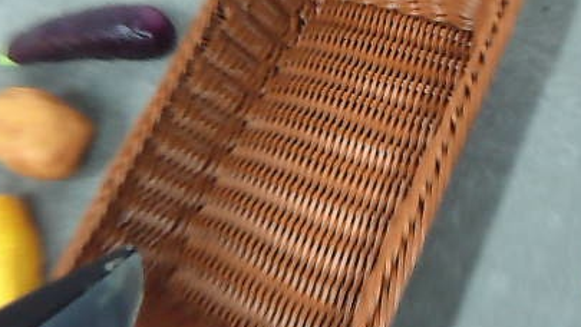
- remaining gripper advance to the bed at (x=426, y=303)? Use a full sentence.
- I can't find the bed in this picture.
